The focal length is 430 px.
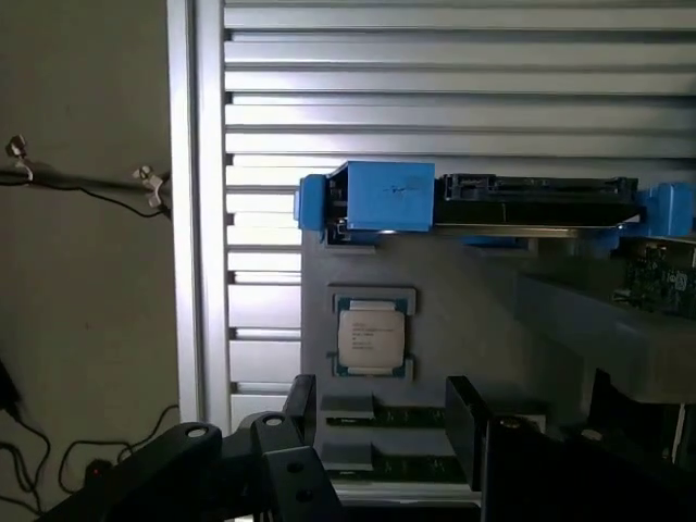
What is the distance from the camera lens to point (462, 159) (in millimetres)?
283

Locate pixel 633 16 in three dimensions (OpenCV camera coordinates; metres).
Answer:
(0.183, -0.159, 0.270)

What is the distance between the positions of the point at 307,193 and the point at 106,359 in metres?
1.263

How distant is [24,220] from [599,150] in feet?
4.409

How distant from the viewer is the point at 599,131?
28.0 centimetres

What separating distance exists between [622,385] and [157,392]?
1.229 meters

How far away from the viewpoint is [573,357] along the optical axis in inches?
11.23

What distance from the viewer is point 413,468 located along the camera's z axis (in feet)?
0.942

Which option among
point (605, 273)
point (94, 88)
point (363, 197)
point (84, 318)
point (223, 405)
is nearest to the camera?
point (363, 197)

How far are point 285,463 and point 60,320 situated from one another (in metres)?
1.333

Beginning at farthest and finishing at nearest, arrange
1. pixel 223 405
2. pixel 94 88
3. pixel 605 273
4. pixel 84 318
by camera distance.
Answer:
pixel 84 318 → pixel 94 88 → pixel 223 405 → pixel 605 273

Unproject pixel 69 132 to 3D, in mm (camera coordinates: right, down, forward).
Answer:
(-724, -348, 1102)

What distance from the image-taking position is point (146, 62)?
1.072m

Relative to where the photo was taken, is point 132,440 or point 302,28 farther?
point 132,440

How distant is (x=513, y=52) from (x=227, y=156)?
199mm

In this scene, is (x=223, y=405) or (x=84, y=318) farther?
(x=84, y=318)

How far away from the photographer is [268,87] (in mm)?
281

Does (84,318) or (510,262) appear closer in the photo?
(510,262)

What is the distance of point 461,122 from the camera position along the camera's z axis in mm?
281

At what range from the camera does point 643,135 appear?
279 millimetres

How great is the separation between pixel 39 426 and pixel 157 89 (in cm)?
99.6

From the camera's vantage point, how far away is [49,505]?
123.3 centimetres

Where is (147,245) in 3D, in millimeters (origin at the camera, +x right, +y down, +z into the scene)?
(-528, -55, 1124)
